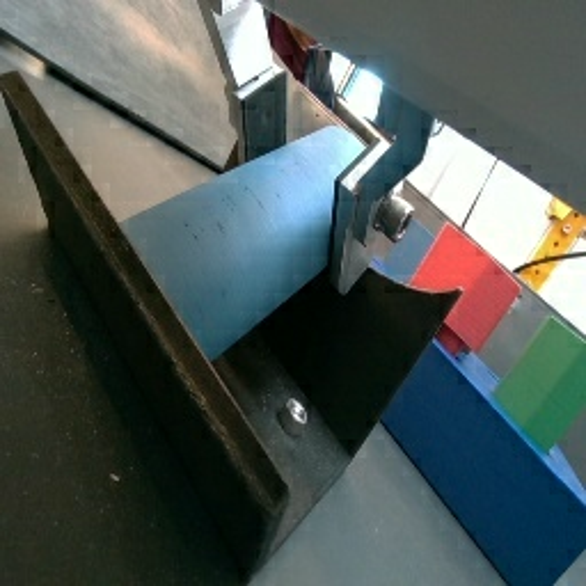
Q: Tell me the distance between the camera and the surface at column 445, row 335.
A: 233 mm.
Q: distance camera the surface at column 19, row 94
A: 99 mm.
Q: Let me know whether the surface at column 106, row 440 is farther from the camera than 40 mm. Write 1 for yes and 0 for no.
A: 1
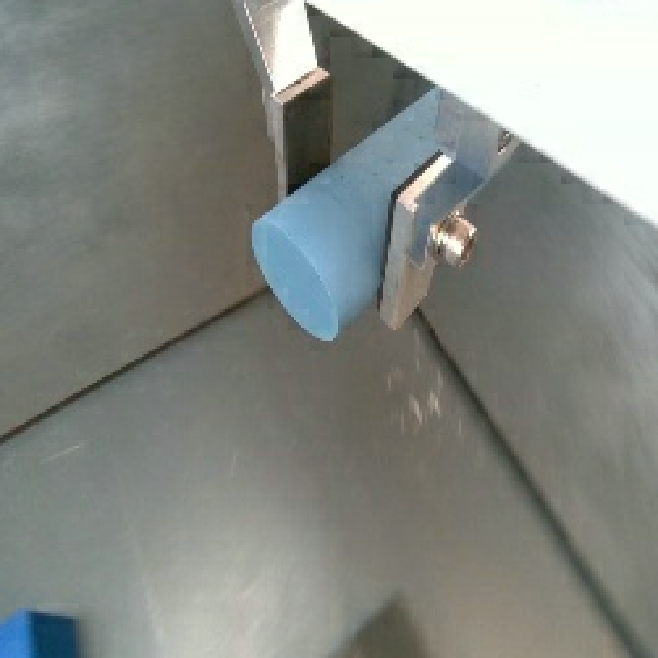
Q: Tell me the distance between the camera and the surface at column 119, row 82.
A: 281 mm.
Q: distance camera the surface at column 436, row 612
A: 261 mm.
Q: Let me know whether the surface at column 129, row 187 is farther from the camera than 100 mm. Write 1 for yes and 0 for no.
A: 1
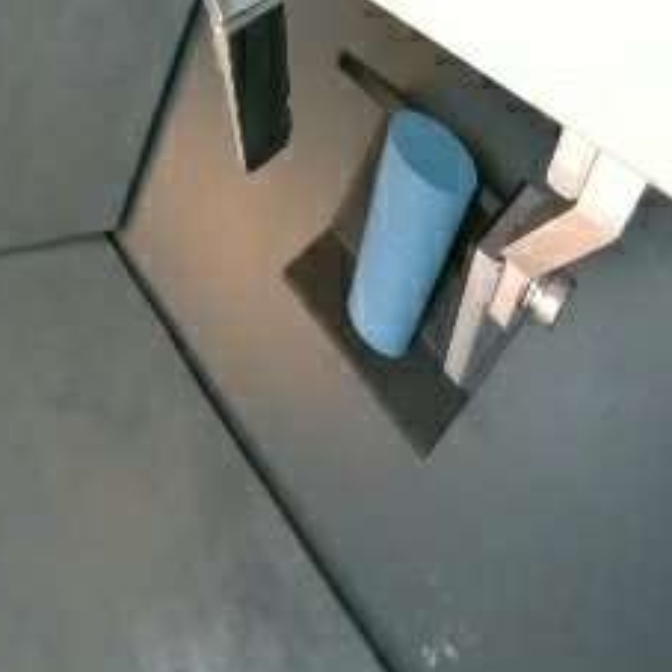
Q: Tell me the distance between the camera and the surface at column 489, row 560.
A: 280 mm.
Q: distance camera the surface at column 383, row 448
A: 308 mm.
Q: Let me know whether the surface at column 430, row 247 is farther from the camera than 300 mm. Write 1 for yes and 0 for no.
A: 0
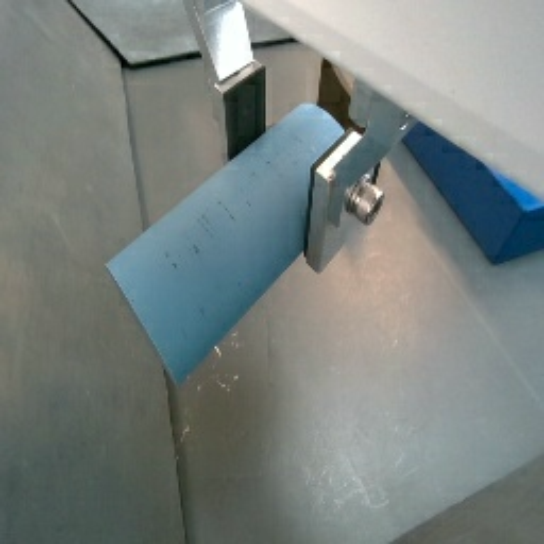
Q: Tell me the distance between the camera and the surface at column 41, row 137.
A: 266 mm.
Q: distance camera the surface at column 428, row 139
A: 351 mm.
Q: Let me know whether the surface at column 362, row 345 is farther from the camera than 200 mm. Write 1 for yes and 0 for no.
A: 1
